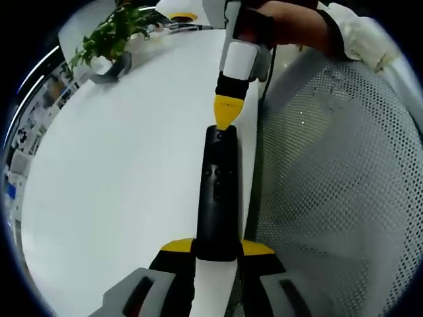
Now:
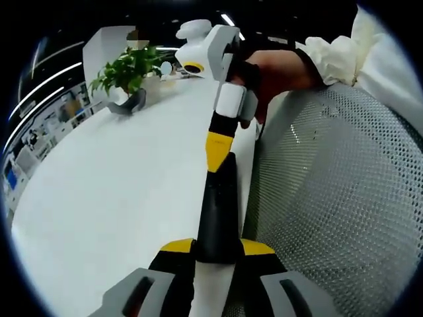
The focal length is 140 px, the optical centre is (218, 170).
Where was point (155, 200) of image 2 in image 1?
[155, 182]
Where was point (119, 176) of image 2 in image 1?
[113, 157]
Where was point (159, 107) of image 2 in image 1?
[148, 68]
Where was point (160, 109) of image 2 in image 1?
[149, 70]
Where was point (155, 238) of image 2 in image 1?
[162, 224]
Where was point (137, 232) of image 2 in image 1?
[143, 220]
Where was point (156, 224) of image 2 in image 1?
[160, 209]
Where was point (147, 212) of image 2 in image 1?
[149, 196]
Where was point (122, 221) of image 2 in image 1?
[126, 209]
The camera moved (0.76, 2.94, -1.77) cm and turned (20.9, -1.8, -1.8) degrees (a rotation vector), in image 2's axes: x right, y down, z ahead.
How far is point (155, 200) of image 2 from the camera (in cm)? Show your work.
Same point in image 1: (155, 182)
Lens distortion: too large to triangulate
Depth ≈ 16.2 cm
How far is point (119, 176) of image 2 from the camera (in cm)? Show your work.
Same point in image 1: (113, 157)
Lens distortion: too large to triangulate
Depth ≈ 19.5 cm
